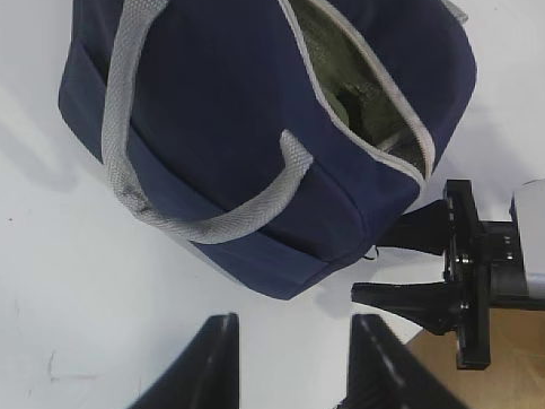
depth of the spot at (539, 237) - 31.5 cm
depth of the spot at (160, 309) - 42.8 cm
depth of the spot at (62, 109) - 43.3 cm
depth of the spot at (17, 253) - 41.1 cm
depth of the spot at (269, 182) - 29.8 cm
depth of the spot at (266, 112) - 27.7 cm
